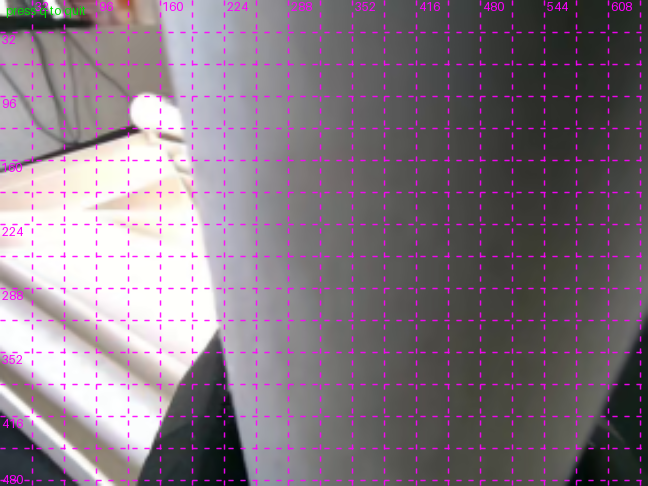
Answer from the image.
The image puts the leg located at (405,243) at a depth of 4.4 cm.
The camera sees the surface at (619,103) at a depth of 4.0 cm.
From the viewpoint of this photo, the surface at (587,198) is 4.3 cm away.
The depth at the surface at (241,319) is 5.8 cm.
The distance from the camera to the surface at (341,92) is 4.1 cm.
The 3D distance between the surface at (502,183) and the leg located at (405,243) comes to 1.1 cm.
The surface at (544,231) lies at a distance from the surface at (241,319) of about 3.9 cm.
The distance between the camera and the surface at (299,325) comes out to 5.2 cm.
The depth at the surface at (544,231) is 4.4 cm.
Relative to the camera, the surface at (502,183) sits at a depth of 4.1 cm.
